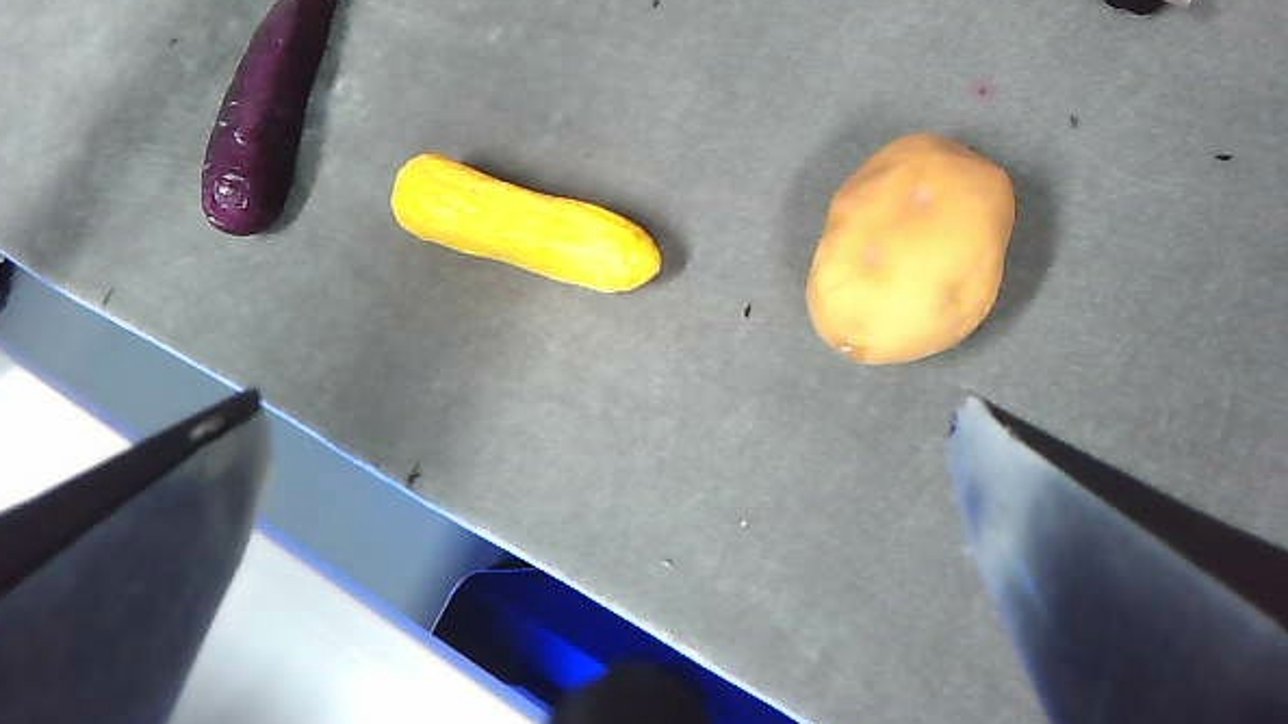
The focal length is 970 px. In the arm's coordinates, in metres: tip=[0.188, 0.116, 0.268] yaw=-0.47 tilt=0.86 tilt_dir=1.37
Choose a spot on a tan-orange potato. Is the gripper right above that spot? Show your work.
Tan-orange potato: pixel (911, 250)
Going straight down, the gripper lands at: (814, 594)
Gap right in the picture: about 0.048 m
Gap up in the picture: about 0.103 m
Picture right, in the arm's axes = (cos(yaw), sin(yaw)) = (cos(-0.47), sin(-0.47)) = (0.892, -0.453)
Picture up, in the arm's axes = (-sin(yaw), cos(yaw)) = (0.453, 0.892)
Move = gap right * picture right + gap up * picture up = 0.048 * (0.892, -0.453) + 0.103 * (0.453, 0.892) = (0.089, 0.070) m
New position = tip + move = (0.188, 0.116) + (0.089, 0.070) = (0.277, 0.186) m
Length of the move = sqrt(0.089^2 + 0.070^2) = 0.113 m
Lined up (within 0.02 m)? 0.113 >= 0.02, so no
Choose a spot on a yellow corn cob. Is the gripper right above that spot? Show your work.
Yellow corn cob: pixel (525, 224)
Going straight down, the gripper lands at: (814, 594)
Gap right in the picture: about -0.105 m
Gap up in the picture: about 0.145 m
Picture right, in the arm's axes = (cos(yaw), sin(yaw)) = (cos(-0.47), sin(-0.47)) = (0.892, -0.453)
Picture up, in the arm's axes = (-sin(yaw), cos(yaw)) = (0.453, 0.892)
Move = gap right * picture right + gap up * picture up = -0.105 * (0.892, -0.453) + 0.145 * (0.453, 0.892) = (-0.028, 0.177) m
New position = tip + move = (0.188, 0.116) + (-0.028, 0.177) = (0.160, 0.293) m
Length of the move = sqrt((-0.028)^2 + 0.177^2) = 0.179 m
Lined up (within 0.02 m)? 0.179 >= 0.02, so no
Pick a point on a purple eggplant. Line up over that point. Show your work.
Purple eggplant: pixel (274, 100)
Going straight down, the gripper lands at: (814, 594)
Gap right in the picture: about -0.246 m
Gap up in the picture: about 0.235 m
Picture right, in the arm's axes = (cos(yaw), sin(yaw)) = (cos(-0.47), sin(-0.47)) = (0.892, -0.453)
Picture up, in the arm's axes = (-sin(yaw), cos(yaw)) = (0.453, 0.892)
Move = gap right * picture right + gap up * picture up = -0.246 * (0.892, -0.453) + 0.235 * (0.453, 0.892) = (-0.113, 0.321) m
New position = tip + move = (0.188, 0.116) + (-0.113, 0.321) = (0.075, 0.437) m
Length of the move = sqrt((-0.113)^2 + 0.321^2) = 0.340 m
Already lined up (within 0.02 m)? 0.340 >= 0.02, so no
